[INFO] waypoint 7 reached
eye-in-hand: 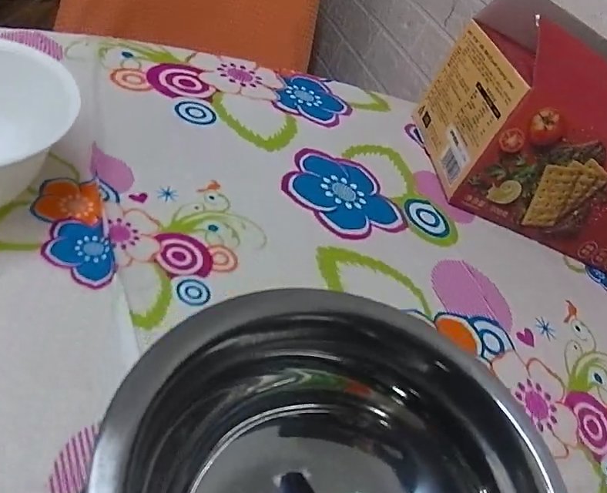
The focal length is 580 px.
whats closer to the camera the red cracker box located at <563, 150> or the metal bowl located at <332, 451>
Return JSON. {"answer": "metal bowl"}
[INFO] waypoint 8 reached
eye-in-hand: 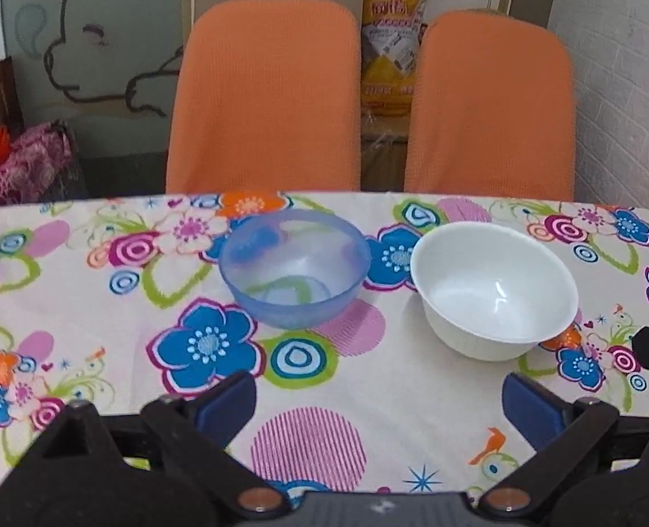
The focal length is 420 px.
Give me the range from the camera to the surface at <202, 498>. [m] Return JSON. {"answer_m": 0.059}
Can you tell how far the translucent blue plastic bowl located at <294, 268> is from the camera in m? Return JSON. {"answer_m": 0.330}
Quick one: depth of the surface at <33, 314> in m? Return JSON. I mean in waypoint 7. {"answer_m": 0.210}
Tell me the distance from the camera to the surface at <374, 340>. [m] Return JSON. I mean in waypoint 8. {"answer_m": 0.278}
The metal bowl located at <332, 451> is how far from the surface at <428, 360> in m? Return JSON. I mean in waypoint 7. {"answer_m": 0.041}
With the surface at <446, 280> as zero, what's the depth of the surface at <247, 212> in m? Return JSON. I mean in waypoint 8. {"answer_m": 0.083}
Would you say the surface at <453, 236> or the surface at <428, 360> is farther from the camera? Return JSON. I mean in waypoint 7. {"answer": "surface at <453, 236>"}
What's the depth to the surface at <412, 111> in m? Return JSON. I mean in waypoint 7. {"answer_m": 0.500}
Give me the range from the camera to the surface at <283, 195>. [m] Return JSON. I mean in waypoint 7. {"answer_m": 0.335}
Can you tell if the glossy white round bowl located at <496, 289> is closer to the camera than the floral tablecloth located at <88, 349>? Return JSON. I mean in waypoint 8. {"answer": false}
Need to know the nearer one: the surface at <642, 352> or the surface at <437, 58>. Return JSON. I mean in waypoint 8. {"answer": "surface at <642, 352>"}
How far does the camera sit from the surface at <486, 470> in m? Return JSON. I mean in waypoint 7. {"answer_m": 0.162}
